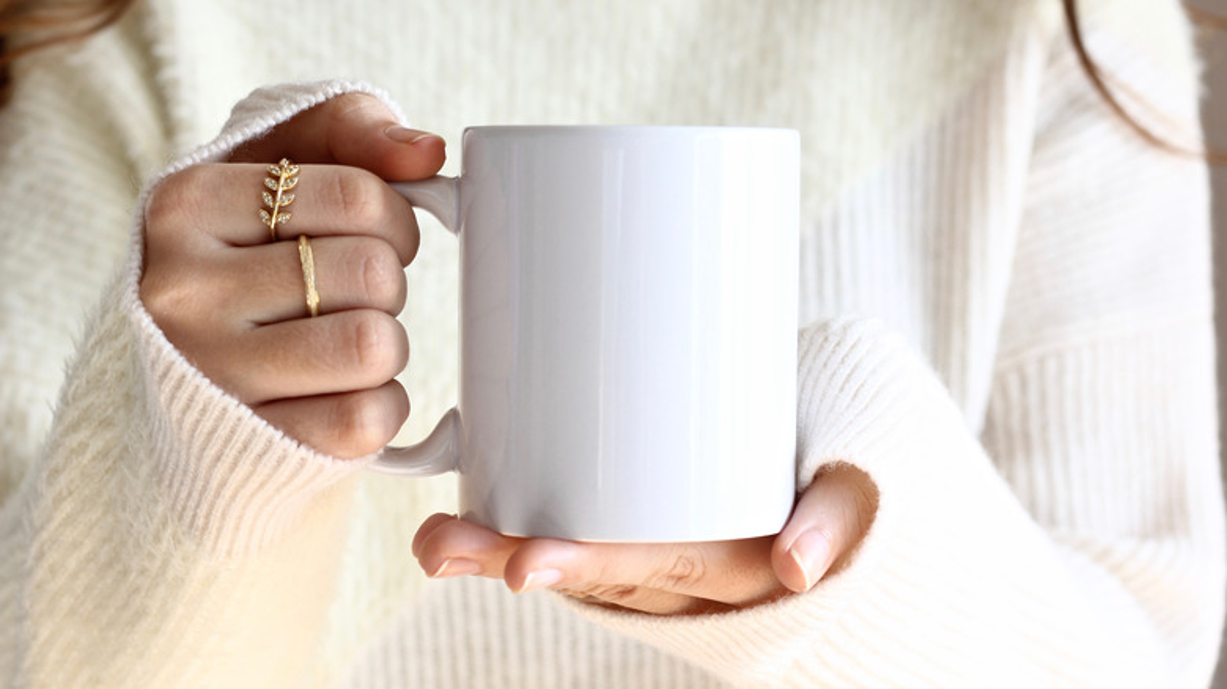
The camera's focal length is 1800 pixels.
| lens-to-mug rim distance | 0.416 meters |
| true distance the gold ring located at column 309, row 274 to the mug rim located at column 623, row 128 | 0.085 meters |
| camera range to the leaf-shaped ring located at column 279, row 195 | 0.438 meters |
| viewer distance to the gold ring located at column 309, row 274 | 0.435 meters |
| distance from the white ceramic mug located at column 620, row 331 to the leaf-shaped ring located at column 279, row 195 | 0.090 meters |
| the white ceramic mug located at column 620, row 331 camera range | 0.424 meters |
